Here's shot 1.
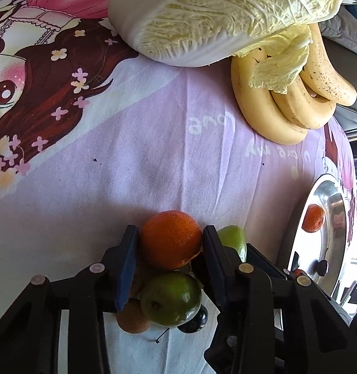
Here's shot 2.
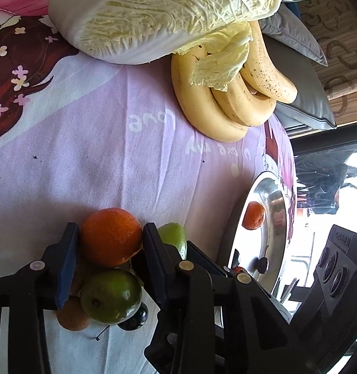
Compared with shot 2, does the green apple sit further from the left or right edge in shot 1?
left
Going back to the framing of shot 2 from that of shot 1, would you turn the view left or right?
right
